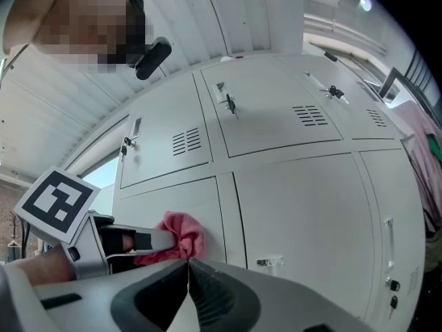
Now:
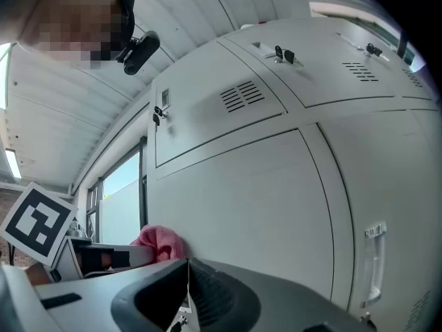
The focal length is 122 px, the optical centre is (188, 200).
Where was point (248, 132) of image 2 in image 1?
[181, 175]
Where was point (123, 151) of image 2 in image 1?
[104, 153]
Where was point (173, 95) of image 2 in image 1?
[143, 126]
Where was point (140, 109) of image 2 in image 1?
[126, 115]
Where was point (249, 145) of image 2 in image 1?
[179, 186]
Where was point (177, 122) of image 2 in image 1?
[141, 153]
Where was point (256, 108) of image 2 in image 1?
[192, 155]
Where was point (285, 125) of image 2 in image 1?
[206, 173]
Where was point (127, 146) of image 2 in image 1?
[108, 149]
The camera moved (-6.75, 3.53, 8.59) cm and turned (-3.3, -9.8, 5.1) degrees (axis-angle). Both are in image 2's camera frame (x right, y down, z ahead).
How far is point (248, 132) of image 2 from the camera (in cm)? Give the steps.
Match in image 1: (181, 175)
Lens distortion: too large to triangulate
Depth by eye ≈ 15.7 cm
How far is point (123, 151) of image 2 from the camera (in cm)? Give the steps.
Match in image 1: (104, 153)
Lens distortion: too large to triangulate
Depth by eye ≈ 172.3 cm
